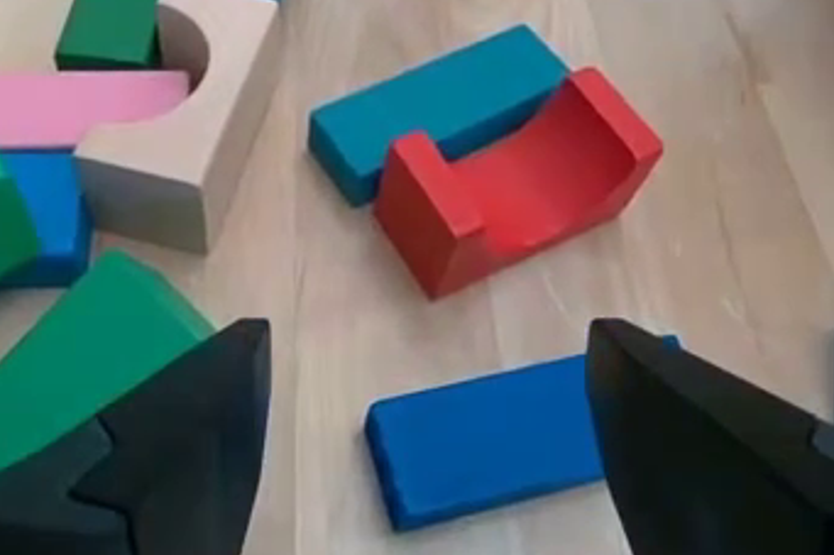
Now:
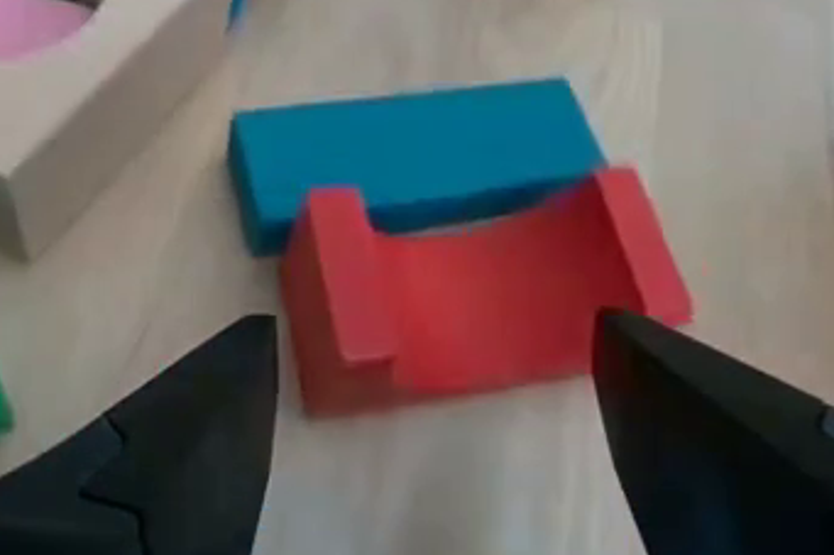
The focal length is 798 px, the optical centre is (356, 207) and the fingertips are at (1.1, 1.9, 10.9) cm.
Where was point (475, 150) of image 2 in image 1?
[483, 89]
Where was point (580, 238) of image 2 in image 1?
[577, 126]
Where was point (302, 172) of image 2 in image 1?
[371, 137]
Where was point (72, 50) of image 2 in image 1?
[205, 96]
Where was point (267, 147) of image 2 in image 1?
[341, 127]
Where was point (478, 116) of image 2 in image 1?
[476, 66]
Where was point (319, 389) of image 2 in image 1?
[434, 279]
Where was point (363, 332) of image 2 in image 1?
[463, 222]
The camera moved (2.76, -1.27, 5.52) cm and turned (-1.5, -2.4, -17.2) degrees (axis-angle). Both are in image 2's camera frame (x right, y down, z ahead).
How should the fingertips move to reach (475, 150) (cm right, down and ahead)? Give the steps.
Same point in image 1: (483, 89)
Lens distortion: small
Corrected for the turn = (483, 89) rotated by (1.5, 2.4, 17.2) degrees = (550, 115)
Parallax in x = 550 - 475 = 75 px
Pixels from centre = 550 - 356 = 194 px
Depth = (focal length * move right - pixels from centre * move ahead) / parallax = (798 * 2.76 - 194 * 5.52) / 75 = (2202.48 - 1070.88) / 75 = 1131.6 / 75 = 15.1 cm
Right of the camera = (x - centre x) * depth / focal length = (475 - 356) * 15.1 / 798 = 2.3 cm
Down from the camera = (y - centre y) * depth / focal length = (150 - 207) * 15.1 / 798 = -1.1 cm
Offset = (right, down, depth) - fingertips = (2.3, -1.1, 15.1) - (1.1, 1.9, 10.9) = (1.2, -3.0, 4.2) cm
Between the fingers? no
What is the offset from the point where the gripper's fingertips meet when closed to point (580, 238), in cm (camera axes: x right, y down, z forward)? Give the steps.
Same point in image 1: (577, 126)
Lens distortion: small
Corrected for the turn = (577, 126) rotated by (1.5, 2.4, 17.2) degrees = (631, 179)
Parallax in y = 179 - 238 = -59 px
Pixels from centre = 179 - 207 = -28 px
Depth = (focal length * move down - pixels from centre * move ahead) / parallax = (798 * (-1.27) - (-28) * 5.52) / (-59) = (-1013.46 - (-154.56)) / (-59) = -858.9 / (-59) = 14.6 cm
Right of the camera = (x - centre x) * depth / focal length = (580 - 356) * 14.6 / 798 = 4.1 cm
Down from the camera = (y - centre y) * depth / focal length = (238 - 207) * 14.6 / 798 = 0.6 cm
Offset = (right, down, depth) - fingertips = (4.1, 0.6, 14.6) - (1.1, 1.9, 10.9) = (3.0, -1.3, 3.7) cm
Between the fingers? no
